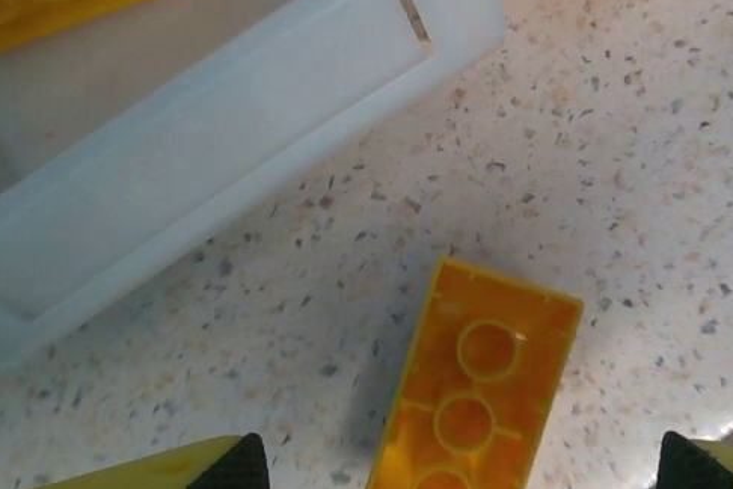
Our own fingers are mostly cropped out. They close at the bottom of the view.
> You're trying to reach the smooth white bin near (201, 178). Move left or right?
Left
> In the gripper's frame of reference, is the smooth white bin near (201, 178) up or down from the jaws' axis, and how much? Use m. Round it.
0.04 m up
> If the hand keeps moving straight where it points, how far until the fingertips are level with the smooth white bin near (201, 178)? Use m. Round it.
0.03 m
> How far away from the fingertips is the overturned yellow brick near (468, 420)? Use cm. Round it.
3 cm
